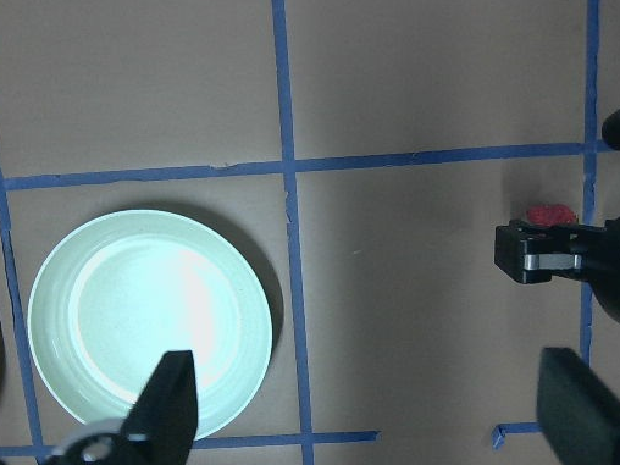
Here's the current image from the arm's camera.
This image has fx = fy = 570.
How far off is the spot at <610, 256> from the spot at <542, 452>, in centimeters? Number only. 25.9
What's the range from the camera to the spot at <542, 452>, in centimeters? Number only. 48.0
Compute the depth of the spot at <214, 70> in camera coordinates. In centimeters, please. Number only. 44.6
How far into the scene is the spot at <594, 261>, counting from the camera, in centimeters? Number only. 30.4
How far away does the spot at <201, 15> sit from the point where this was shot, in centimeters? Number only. 44.0
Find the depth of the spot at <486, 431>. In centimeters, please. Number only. 47.9
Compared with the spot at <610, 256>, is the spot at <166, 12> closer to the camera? No
